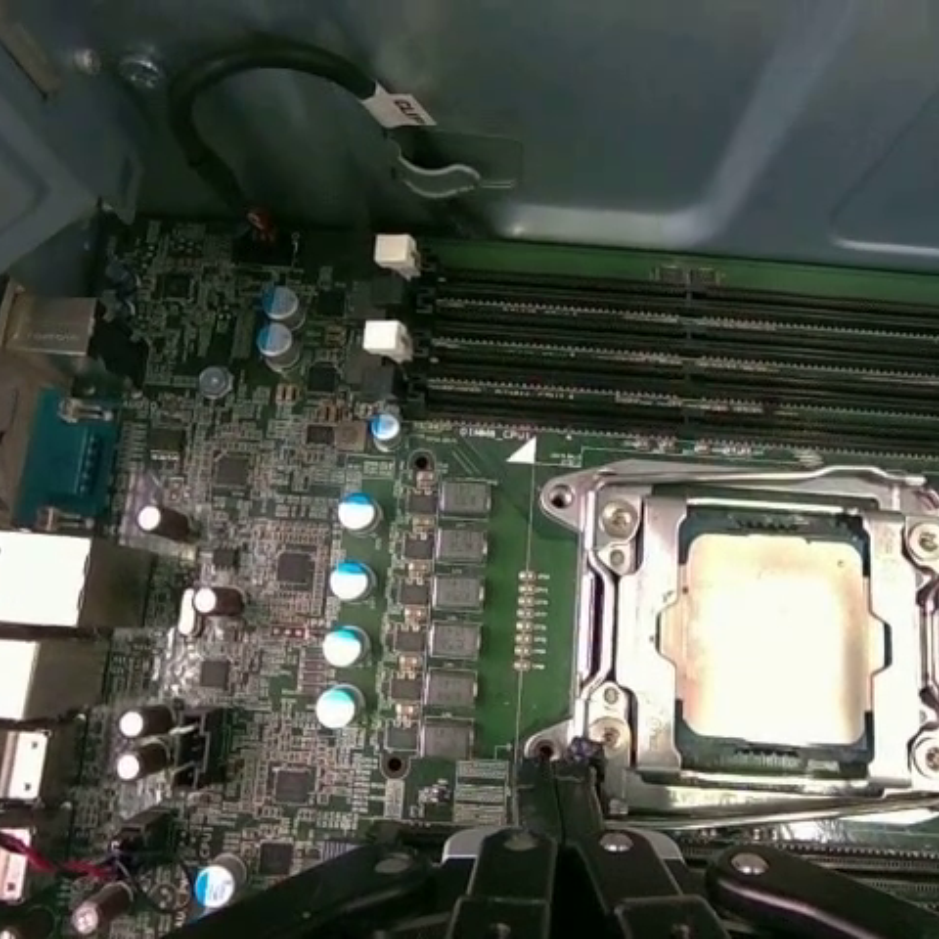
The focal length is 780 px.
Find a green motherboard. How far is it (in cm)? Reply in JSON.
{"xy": [474, 585], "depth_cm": 16.8}
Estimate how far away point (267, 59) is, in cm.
13.1
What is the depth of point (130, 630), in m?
0.171
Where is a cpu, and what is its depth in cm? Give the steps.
Position in the image: (760, 638)
Endpoints: (659, 626), (875, 649)
Span in the image = √((875 − 659)² + (649 − 626)²) = 217 px
Physical span ≈ 4.7 cm
Distance from the camera = focal length × physical span ÷ span in the image = 780 × 4.7 ÷ 217 = 16.9 cm
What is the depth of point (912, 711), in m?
0.165
